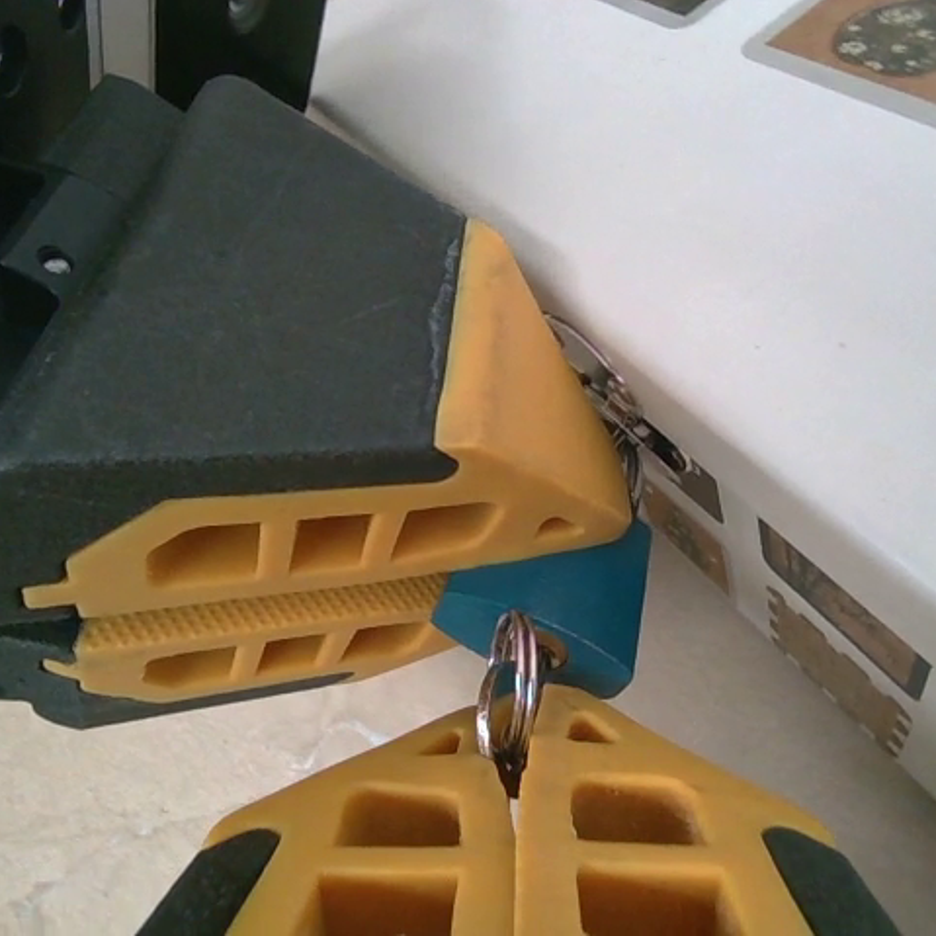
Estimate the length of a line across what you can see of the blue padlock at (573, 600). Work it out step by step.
Real size: about 2.5 cm
Endpoints: (448, 581), (641, 611)
Apparent size = sqrt((641 - 448)^2 + (611 - 581)^2) = 195 px
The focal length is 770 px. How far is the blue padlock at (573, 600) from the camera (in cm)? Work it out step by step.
Depth = focal length * real size / apparent size = 770 * 2.5 / 195 = 9.9 cm
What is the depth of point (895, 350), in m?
0.088
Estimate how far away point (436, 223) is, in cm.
8.6
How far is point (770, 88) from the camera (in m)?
0.113
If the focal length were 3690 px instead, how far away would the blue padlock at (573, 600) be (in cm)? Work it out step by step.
Depth = focal length * real size / apparent size = 3690 * 2.5 / 195 = 47.3 cm
